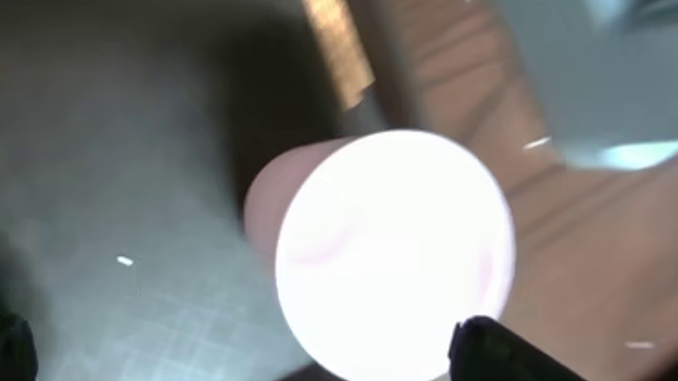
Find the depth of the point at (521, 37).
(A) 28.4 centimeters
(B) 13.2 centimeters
A
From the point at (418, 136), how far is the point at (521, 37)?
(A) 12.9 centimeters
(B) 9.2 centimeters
A
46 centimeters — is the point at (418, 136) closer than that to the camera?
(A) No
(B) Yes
B
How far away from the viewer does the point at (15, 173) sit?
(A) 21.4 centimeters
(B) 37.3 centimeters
A
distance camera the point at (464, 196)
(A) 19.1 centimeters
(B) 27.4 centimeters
A
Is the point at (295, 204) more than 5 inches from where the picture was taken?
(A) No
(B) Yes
B
